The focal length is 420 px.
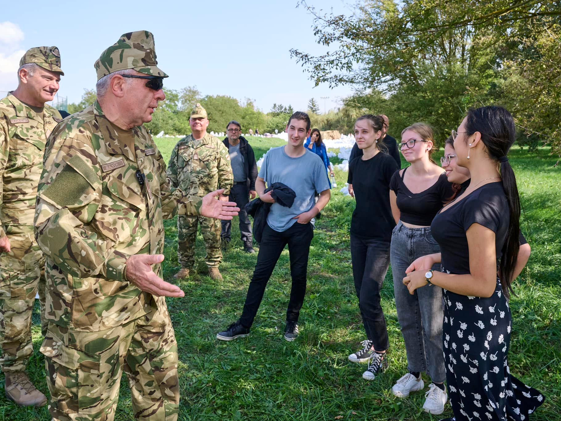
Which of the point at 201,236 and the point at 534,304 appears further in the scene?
the point at 201,236

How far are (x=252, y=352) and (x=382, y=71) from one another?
5.34 meters

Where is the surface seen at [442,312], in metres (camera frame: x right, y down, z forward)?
(1.22, 0.77, 3.22)

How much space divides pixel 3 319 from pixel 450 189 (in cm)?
360

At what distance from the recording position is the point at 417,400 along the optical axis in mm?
3384

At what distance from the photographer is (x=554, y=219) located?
8730mm

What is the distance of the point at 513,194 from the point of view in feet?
7.43

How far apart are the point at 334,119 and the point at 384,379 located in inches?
2604

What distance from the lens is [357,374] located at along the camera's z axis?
3.78m

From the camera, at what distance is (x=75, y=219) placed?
1878 mm

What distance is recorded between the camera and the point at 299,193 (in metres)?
4.20

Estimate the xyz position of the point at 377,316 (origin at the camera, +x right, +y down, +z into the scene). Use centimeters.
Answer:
(85, 93, 371)

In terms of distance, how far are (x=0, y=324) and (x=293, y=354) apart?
2.55m

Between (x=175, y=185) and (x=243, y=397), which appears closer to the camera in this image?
(x=243, y=397)

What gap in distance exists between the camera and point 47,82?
11.1 feet

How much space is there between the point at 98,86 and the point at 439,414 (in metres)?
3.24

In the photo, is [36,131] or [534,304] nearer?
[36,131]

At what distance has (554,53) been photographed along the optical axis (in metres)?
5.58

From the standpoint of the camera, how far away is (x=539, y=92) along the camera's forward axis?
582 cm

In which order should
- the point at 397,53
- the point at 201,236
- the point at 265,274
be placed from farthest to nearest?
the point at 201,236
the point at 397,53
the point at 265,274

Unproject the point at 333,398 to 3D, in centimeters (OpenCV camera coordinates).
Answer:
(43, 153, 343)

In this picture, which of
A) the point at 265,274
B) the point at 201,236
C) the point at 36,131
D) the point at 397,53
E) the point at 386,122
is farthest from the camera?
the point at 201,236

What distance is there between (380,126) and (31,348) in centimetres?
354
